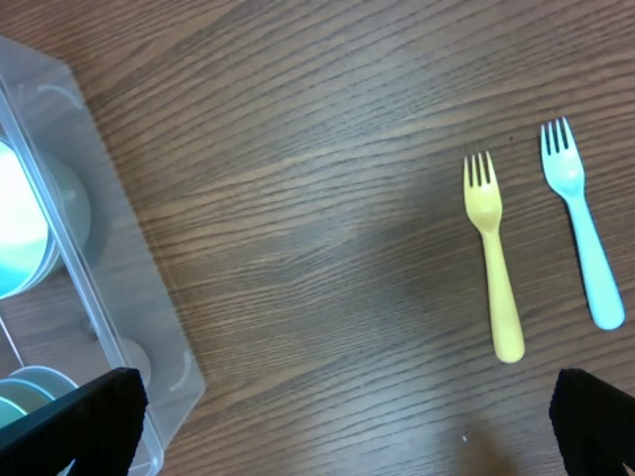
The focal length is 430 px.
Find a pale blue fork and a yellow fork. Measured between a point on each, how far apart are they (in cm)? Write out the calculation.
Pale blue fork: pixel (561, 156), depth ≈ 29.8 cm
Yellow fork: pixel (482, 193), depth ≈ 30.9 cm
Offset across the image ≈ 5.8 cm
Depth offset = 30.9 - 29.8 = 1.1 cm
Distance = √(offset across the image² + depth offset²) = √(5.8² + 1.1²) = 5.9 cm
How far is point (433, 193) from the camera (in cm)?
32.1
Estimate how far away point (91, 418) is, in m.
0.077
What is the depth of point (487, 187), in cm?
30.8
